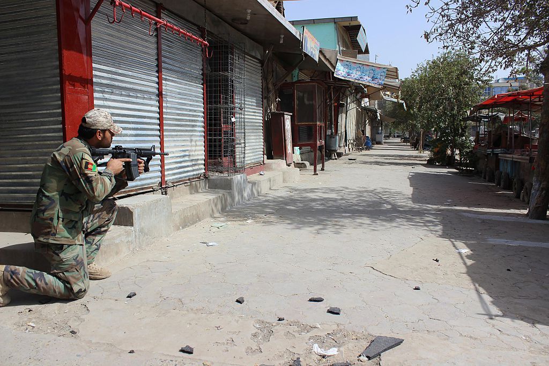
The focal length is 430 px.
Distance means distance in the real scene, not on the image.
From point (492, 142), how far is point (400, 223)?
26.4 feet

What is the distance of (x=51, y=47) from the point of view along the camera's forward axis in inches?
182

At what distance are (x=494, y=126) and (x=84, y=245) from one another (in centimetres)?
1410

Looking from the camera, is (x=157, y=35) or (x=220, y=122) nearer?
(x=157, y=35)

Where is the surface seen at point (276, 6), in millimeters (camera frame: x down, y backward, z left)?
(-5238, -12625, -56)

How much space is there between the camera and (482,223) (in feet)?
22.4

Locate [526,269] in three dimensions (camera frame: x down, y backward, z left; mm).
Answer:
(904, -4465, -2635)

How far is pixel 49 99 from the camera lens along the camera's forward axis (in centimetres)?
467

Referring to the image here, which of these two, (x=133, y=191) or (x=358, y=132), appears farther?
(x=358, y=132)

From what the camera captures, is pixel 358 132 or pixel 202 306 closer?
pixel 202 306

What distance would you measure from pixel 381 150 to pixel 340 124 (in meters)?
8.49

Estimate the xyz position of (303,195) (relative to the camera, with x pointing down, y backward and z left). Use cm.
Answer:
(28, -953, -65)

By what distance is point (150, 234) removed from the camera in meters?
5.30

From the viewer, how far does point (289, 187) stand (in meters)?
10.9

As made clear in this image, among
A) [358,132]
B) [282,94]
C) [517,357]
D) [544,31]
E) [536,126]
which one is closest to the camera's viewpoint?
[517,357]

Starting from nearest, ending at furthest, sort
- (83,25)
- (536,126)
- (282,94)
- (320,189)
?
(83,25)
(320,189)
(282,94)
(536,126)

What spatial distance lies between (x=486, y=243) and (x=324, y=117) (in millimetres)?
9945

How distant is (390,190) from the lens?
10.6 m

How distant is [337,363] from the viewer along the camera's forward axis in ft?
8.66

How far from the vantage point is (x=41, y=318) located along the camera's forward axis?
330cm

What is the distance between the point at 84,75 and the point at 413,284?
162 inches

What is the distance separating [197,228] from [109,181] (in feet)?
9.20

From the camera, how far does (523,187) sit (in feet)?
31.5
